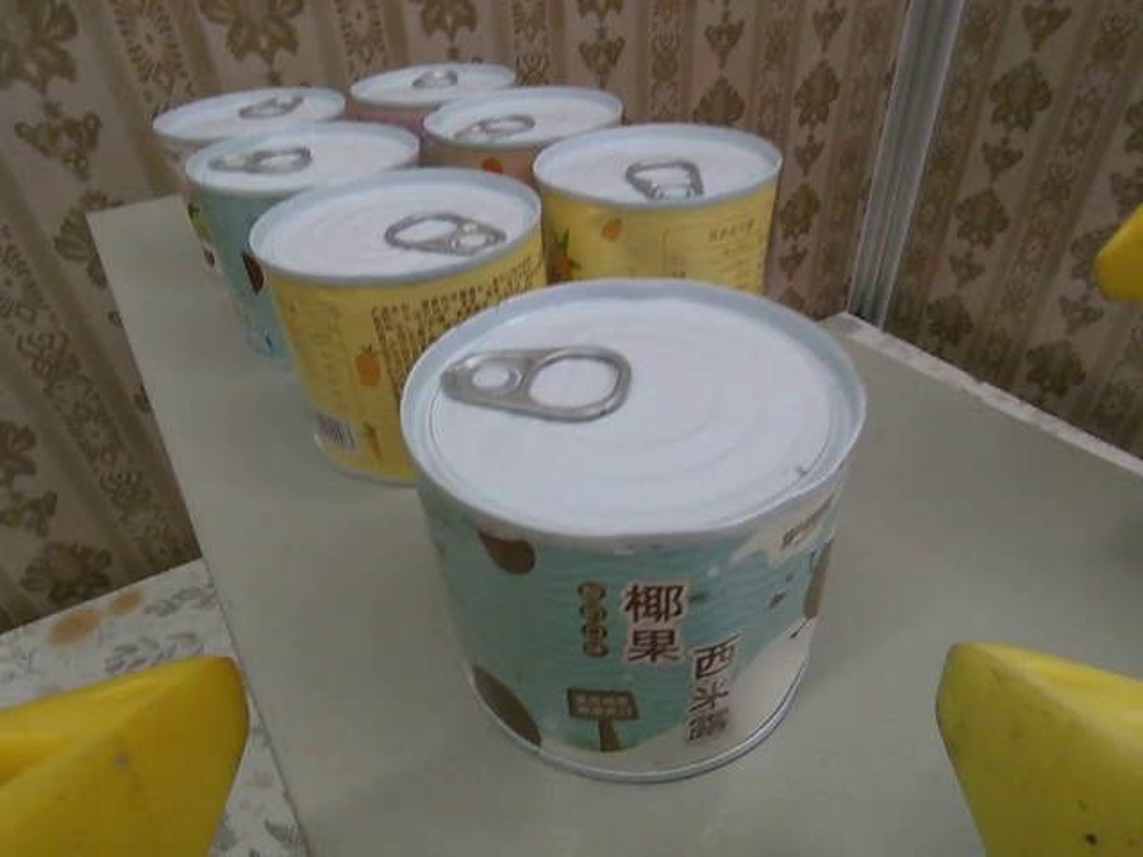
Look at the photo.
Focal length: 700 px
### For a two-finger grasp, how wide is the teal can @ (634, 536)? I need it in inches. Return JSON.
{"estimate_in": 2.7}

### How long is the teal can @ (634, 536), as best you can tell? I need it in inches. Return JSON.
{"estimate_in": 3.7}

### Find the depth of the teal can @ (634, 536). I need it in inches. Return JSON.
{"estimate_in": 3.5}

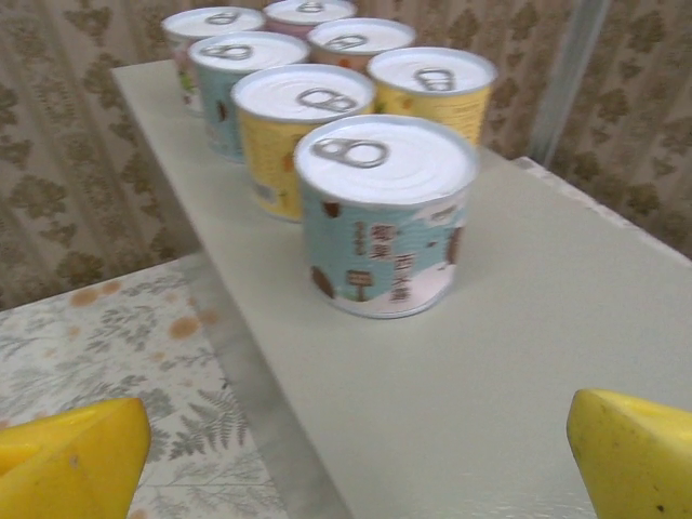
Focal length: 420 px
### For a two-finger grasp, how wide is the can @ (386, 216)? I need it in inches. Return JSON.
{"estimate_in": 2.7}

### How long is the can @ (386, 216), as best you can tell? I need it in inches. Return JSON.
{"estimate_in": 3.8}

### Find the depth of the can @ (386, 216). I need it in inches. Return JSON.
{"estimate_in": 6.0}

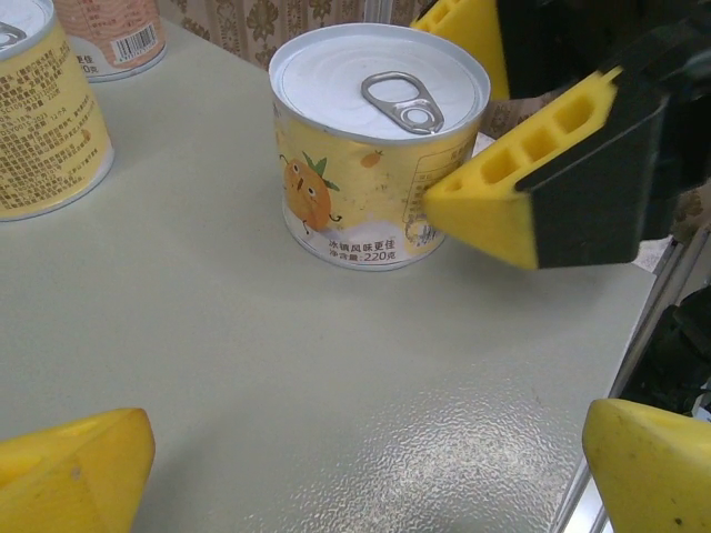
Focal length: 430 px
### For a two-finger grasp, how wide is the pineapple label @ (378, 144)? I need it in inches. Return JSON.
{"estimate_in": 2.6}

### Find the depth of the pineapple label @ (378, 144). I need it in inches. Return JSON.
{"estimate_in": 4.9}

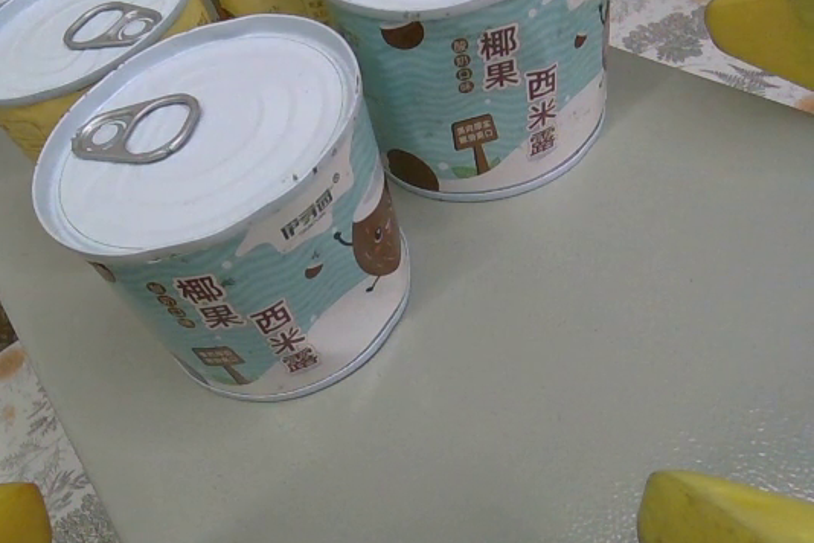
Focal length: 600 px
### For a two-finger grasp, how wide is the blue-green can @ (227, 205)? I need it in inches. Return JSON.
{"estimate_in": 2.5}

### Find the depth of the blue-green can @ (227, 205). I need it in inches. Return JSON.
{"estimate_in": 4.4}

